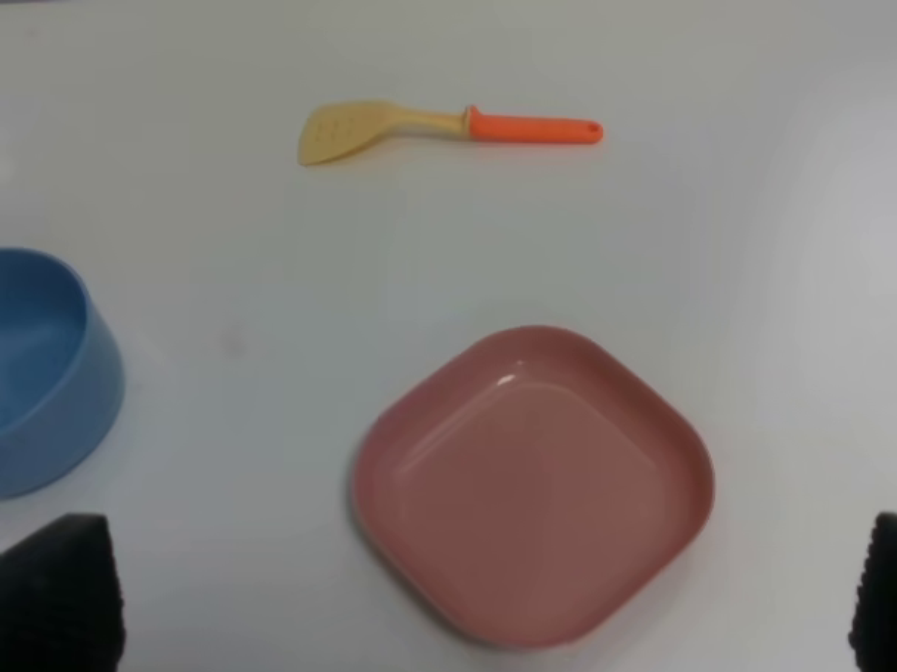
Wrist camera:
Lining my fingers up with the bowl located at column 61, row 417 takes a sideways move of 181 millimeters left.
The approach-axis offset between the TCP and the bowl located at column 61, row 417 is 253 millimeters.
